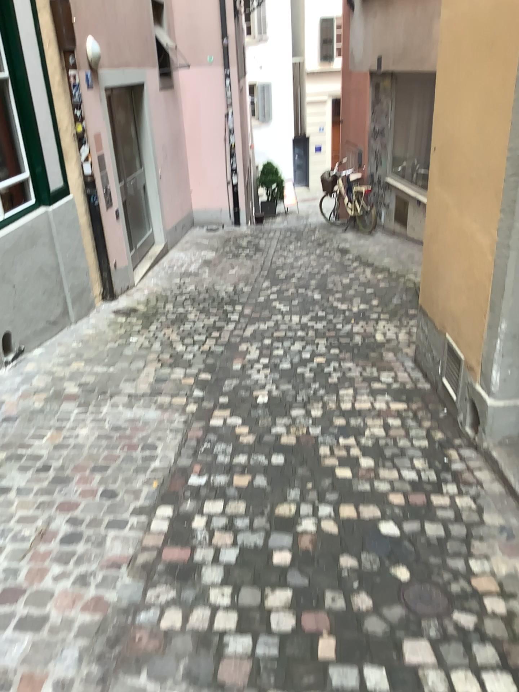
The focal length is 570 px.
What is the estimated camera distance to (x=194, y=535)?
2326 mm

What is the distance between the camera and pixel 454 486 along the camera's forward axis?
8.68 ft

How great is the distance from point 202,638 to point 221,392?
182 centimetres

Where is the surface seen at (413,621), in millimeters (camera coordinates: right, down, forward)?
(520, 949, 1919)

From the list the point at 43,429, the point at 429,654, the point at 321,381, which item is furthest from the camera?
the point at 321,381

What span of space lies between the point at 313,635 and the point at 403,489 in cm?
93

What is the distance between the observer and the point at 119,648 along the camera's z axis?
1.87m

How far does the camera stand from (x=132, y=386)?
12.1ft

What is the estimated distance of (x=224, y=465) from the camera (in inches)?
109

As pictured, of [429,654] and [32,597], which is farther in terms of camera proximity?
[32,597]

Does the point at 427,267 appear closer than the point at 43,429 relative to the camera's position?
No

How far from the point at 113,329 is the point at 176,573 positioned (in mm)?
2917

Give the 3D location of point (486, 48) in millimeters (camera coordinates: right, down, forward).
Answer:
(1010, -1282, 2535)

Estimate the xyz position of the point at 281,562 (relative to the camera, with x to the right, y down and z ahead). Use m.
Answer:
(0.09, 0.85, 2.18)

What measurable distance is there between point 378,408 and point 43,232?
306 cm

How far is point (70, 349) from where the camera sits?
431cm

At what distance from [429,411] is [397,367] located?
615mm

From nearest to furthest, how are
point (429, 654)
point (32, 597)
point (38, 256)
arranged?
point (429, 654) < point (32, 597) < point (38, 256)

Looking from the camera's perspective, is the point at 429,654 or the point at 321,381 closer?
the point at 429,654

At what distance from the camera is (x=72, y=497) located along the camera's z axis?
2.57 meters

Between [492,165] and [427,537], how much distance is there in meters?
1.63

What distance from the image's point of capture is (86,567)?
7.09 ft

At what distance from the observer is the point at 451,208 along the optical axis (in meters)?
3.15
